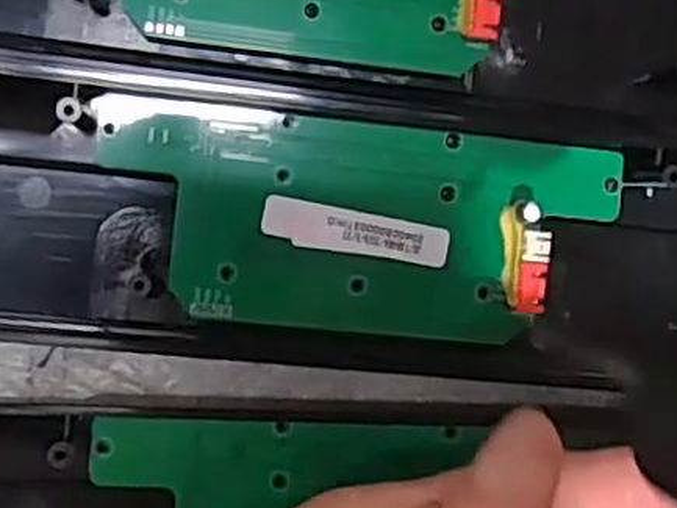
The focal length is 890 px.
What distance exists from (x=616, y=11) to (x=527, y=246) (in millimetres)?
73

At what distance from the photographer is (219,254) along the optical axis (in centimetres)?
22.6

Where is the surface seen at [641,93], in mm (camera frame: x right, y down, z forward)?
(85, -46, 253)

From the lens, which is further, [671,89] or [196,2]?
[671,89]

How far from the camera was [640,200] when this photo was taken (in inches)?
9.95

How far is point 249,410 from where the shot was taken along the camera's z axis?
0.244 m

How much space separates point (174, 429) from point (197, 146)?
7.3 centimetres

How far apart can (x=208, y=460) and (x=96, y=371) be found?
0.125 ft

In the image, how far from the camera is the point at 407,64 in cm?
23.5

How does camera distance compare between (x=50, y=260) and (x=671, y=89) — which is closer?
(x=50, y=260)

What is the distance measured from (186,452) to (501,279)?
9.3cm

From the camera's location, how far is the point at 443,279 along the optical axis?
238mm

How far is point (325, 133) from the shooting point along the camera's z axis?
0.231 meters

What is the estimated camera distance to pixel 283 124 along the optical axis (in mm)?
228

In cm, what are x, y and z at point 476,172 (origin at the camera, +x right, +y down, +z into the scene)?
(3.6, -2.2, 23.7)

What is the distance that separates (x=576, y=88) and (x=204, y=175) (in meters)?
0.107

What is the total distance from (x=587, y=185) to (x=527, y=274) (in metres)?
0.030

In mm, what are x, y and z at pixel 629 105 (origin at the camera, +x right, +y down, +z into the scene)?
(82, -42, 253)

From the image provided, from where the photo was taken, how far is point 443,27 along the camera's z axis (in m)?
0.233

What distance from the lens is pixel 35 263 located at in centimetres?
22.8
